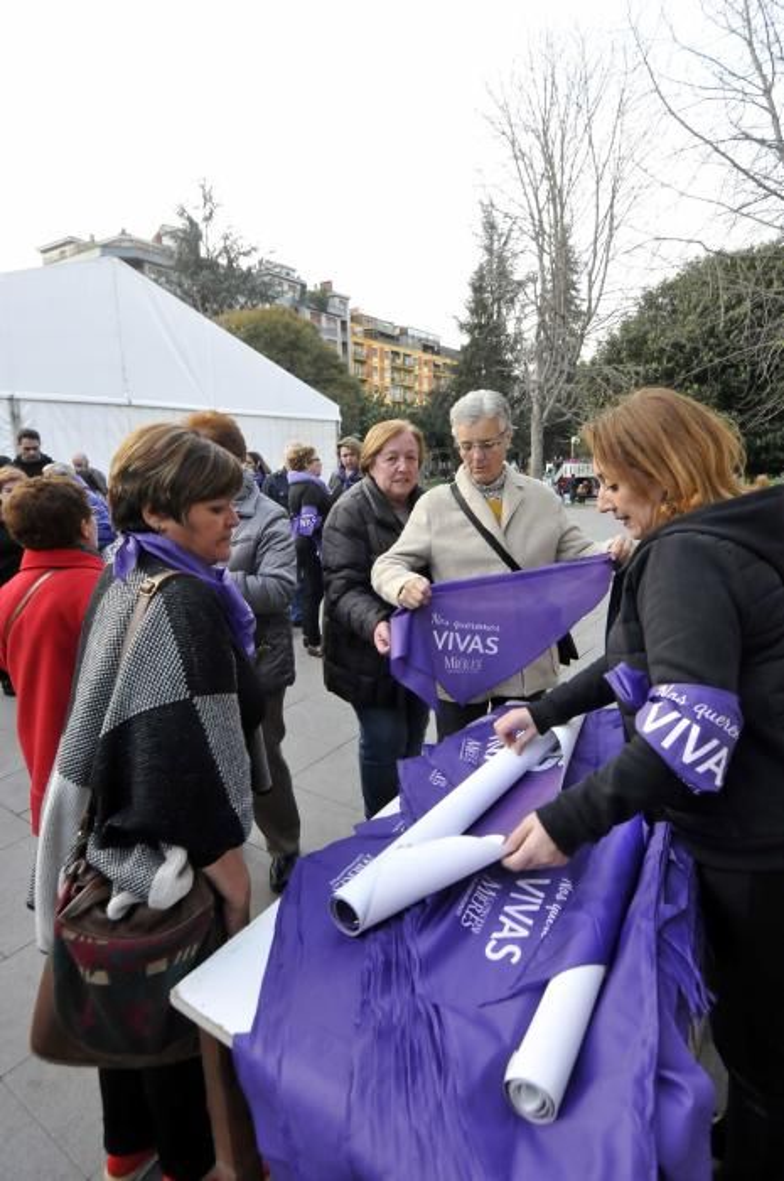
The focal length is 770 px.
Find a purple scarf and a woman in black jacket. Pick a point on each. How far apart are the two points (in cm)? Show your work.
Purple scarf: pixel (491, 626), depth ≈ 224.7 cm
Woman in black jacket: pixel (370, 611), depth ≈ 236.2 cm
Gap across the image ≈ 36.2 cm
Depth gap = 236.2 - 224.7 = 11.5 cm
Total distance = √(gap across the image² + depth gap²) = √(36.2² + 11.5²) = 38.0 cm
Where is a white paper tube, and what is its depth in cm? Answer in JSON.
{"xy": [432, 846], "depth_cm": 139.2}
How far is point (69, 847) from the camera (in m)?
1.507
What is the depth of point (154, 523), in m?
1.490
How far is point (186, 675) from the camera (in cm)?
136.3
